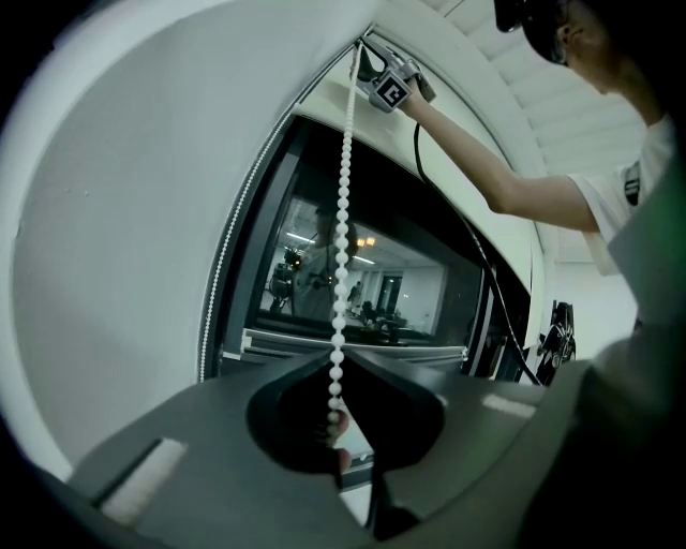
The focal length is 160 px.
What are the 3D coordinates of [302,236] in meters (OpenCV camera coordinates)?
(-0.074, -0.068, 0.292)

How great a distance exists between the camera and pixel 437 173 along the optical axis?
325 mm

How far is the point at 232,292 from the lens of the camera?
226 mm

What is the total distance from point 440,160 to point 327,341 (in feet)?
1.692

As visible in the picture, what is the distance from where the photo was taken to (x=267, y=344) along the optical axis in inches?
9.92

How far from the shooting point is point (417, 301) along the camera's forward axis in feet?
1.381

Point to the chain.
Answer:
[344,214]

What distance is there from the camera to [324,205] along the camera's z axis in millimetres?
306

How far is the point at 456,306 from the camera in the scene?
49.3 centimetres

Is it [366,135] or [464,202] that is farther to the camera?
[464,202]

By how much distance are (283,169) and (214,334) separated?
300 mm

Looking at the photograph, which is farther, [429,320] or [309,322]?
[429,320]

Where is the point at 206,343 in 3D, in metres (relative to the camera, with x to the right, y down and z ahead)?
(-0.212, 0.110, 0.195)

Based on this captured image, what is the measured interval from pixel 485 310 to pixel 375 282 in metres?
0.525

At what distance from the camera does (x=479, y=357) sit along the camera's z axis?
508 millimetres

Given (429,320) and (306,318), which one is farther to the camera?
(429,320)

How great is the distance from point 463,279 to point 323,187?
0.560 m

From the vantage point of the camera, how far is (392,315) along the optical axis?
15.17 inches
